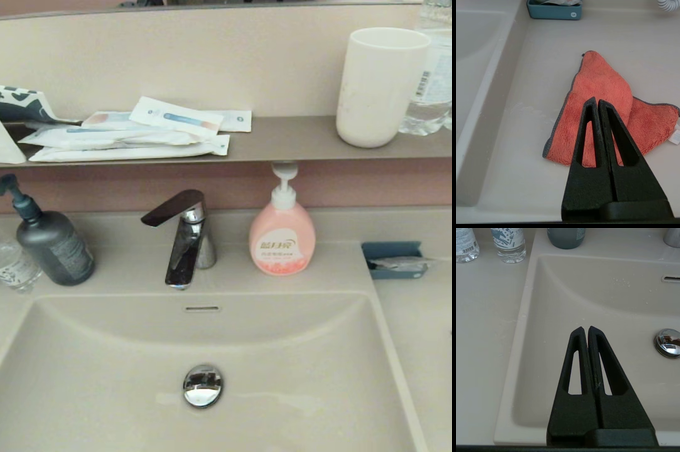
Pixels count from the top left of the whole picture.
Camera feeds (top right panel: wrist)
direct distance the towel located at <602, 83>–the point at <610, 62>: 0.085 m
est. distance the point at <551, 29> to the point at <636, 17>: 0.179 m
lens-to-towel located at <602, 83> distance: 0.294 m
